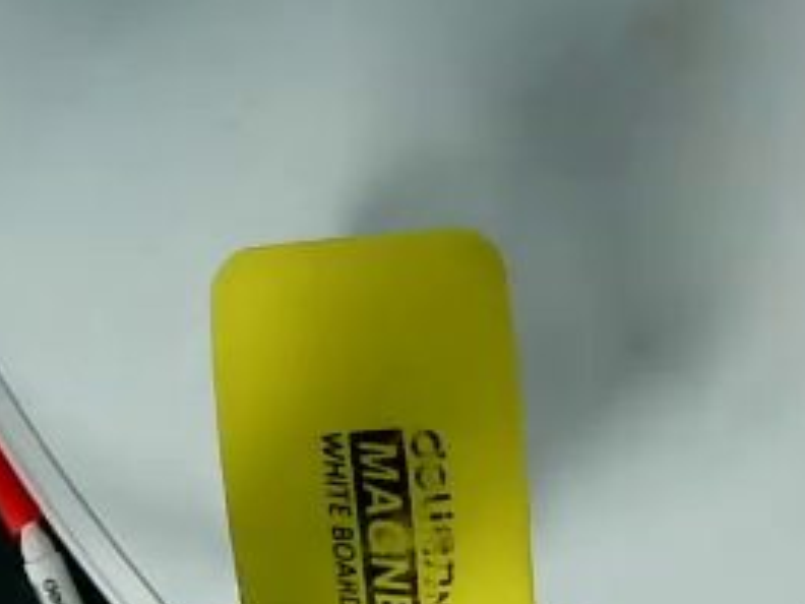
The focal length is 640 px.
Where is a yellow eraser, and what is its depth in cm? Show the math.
Position in the image: (364, 355)
Edge pixels: (235, 555), (524, 531)
Size in pixels = √((524 − 235)² + (555 − 531)²) = 290 px
Actual size ≈ 4.5 cm
Distance = focal length × actual size ÷ size in pixels = 640 × 4.5 ÷ 290 = 9.9 cm
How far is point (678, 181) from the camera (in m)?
0.183
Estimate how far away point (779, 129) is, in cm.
18.0
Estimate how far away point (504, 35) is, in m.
0.187
